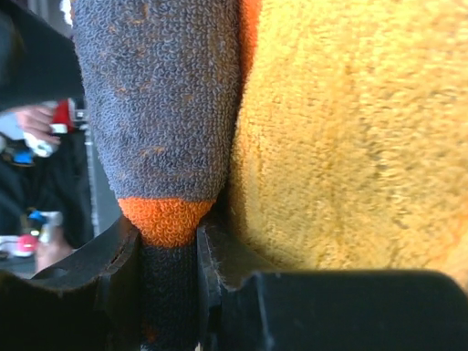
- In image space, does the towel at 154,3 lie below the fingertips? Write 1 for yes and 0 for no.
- 0
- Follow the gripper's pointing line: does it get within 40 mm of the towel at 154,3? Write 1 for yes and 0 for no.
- 0
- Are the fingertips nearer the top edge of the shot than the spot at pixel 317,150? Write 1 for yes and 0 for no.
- 0
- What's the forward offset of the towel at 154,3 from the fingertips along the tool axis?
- 0.5 in
